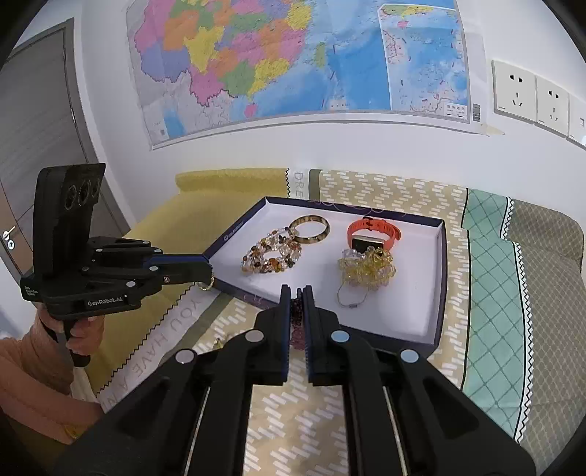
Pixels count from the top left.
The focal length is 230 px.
[INFO] pixel (x=339, y=190) depth from viewpoint: 0.41 metres
[INFO] range to pixel (x=277, y=50): 0.31 metres
[INFO] measured depth of pixel (x=470, y=308): 0.18 metres
[INFO] depth reading for pixel (x=138, y=321): 0.25 metres
[INFO] viewer distance to pixel (x=179, y=222): 0.46 metres
[INFO] deeper of pixel (x=162, y=229) and pixel (x=348, y=67): Pixel (x=162, y=229)
[INFO] line length pixel (x=339, y=190) to pixel (x=162, y=229): 0.39 metres
